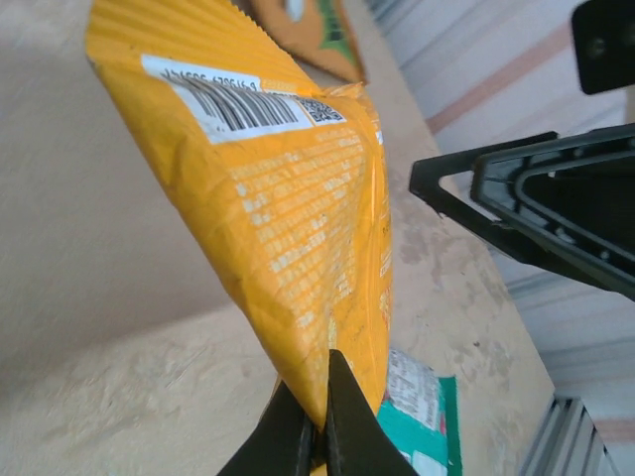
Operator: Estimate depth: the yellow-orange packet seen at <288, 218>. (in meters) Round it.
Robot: Around 0.06 meters.
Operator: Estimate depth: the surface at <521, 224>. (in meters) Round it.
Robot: Around 0.13 meters.
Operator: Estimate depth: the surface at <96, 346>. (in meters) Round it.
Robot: Around 0.19 meters.
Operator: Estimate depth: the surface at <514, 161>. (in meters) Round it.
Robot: Around 0.12 meters.
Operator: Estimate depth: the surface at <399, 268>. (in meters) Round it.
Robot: Around 0.39 meters.
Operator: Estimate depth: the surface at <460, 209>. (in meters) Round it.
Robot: Around 0.19 meters.
